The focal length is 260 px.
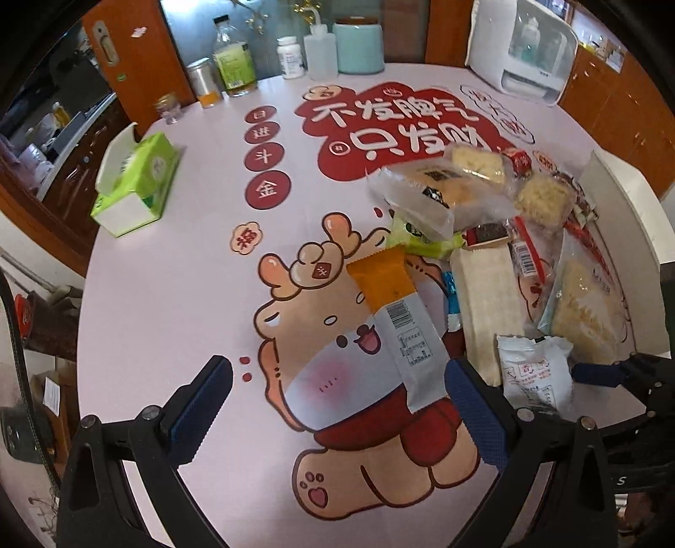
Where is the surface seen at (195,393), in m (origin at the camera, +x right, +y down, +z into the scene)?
(-0.051, 0.039, 0.079)

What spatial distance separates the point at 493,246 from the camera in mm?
182

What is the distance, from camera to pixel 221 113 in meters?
0.38

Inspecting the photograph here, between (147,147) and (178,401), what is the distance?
0.35 metres

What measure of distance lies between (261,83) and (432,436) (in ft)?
2.19

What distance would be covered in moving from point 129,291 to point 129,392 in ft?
0.39

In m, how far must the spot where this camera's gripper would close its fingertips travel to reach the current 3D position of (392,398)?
0.09

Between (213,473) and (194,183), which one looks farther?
(194,183)

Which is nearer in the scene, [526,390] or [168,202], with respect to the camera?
[526,390]

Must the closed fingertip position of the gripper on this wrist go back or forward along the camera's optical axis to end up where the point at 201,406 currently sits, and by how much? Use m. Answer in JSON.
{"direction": "back", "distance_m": 0.051}

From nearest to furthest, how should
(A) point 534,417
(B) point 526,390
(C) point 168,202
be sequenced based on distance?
1. (A) point 534,417
2. (B) point 526,390
3. (C) point 168,202

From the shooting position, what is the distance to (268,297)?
0.22m

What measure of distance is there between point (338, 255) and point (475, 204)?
131 mm

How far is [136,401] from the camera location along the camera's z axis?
18.6 cm

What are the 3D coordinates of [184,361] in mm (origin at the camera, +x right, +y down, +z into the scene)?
(-139, 70, 203)

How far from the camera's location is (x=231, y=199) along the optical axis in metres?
0.28

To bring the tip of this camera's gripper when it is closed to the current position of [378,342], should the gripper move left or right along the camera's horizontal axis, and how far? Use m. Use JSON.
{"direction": "right", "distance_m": 0.034}

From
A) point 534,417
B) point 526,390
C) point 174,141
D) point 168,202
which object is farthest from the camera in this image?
point 174,141

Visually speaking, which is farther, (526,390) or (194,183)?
(194,183)

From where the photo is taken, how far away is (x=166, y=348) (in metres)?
0.21

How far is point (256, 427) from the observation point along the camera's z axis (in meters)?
0.18

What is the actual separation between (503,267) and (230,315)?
0.24 metres

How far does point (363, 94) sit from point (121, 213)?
42.5 cm

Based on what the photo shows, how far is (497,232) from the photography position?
0.22 metres

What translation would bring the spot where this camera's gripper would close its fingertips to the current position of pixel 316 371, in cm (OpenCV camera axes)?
(-1.5, 3.3, 6.5)

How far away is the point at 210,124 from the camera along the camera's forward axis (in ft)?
1.20

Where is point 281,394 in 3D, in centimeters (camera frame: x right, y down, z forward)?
(-4.3, 8.6, 18.9)
